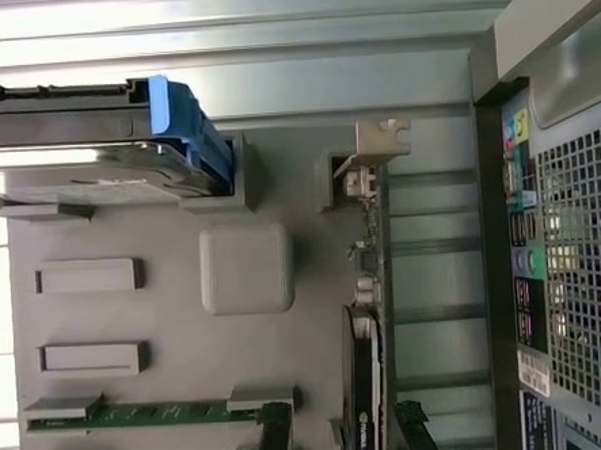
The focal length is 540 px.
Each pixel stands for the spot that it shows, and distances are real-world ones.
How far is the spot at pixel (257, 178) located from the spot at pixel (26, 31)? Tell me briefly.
I get 16.2 cm.
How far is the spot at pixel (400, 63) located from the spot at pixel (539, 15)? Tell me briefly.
I get 10.9 cm.
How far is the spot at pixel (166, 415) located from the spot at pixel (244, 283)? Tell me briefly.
I get 15.7 cm.
